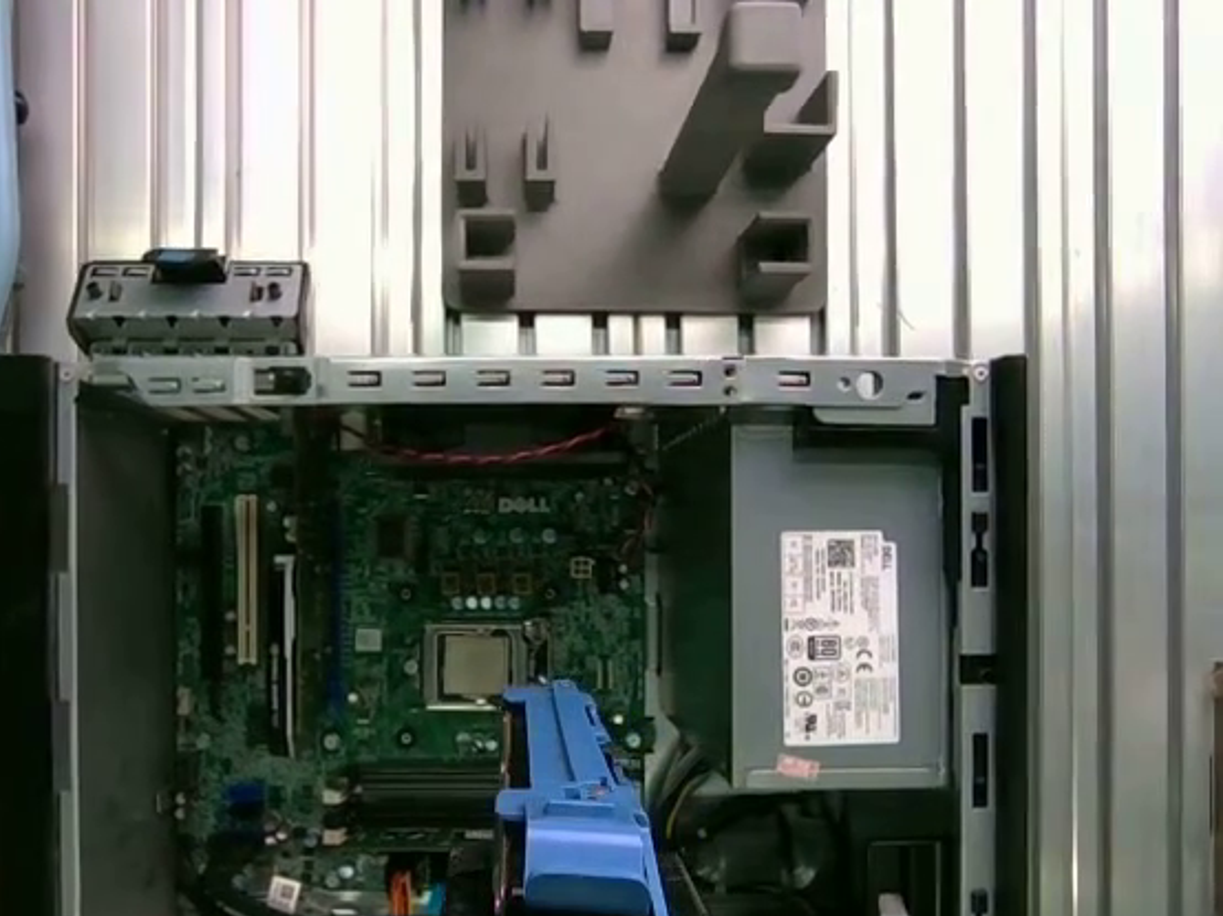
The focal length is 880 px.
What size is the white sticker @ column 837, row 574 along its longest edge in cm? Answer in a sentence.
My estimate is 7.7 centimeters.

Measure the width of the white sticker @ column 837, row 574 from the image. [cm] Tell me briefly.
Looks like 4.2 centimeters.

